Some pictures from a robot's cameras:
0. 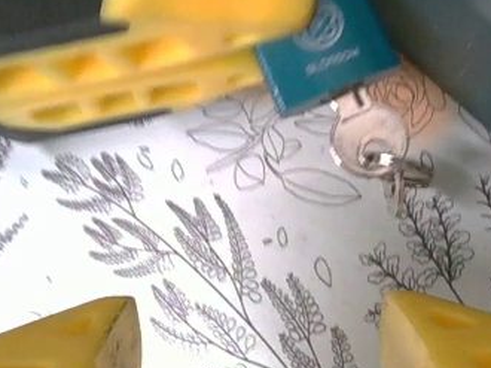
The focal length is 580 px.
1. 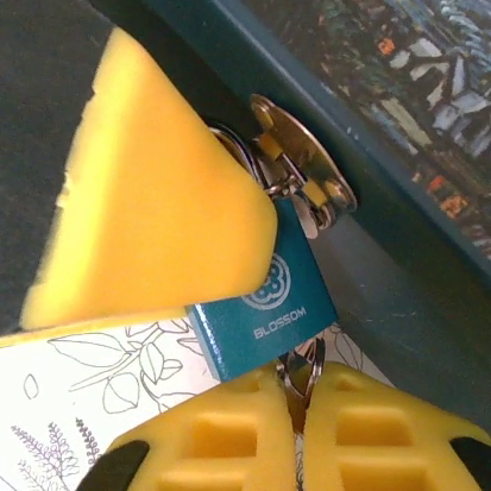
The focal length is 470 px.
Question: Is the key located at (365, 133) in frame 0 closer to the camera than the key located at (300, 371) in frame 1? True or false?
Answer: False.

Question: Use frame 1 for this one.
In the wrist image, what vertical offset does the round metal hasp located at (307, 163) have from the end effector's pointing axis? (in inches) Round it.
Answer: 2 inches up.

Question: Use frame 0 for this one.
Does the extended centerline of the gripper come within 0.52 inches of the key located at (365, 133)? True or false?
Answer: False.

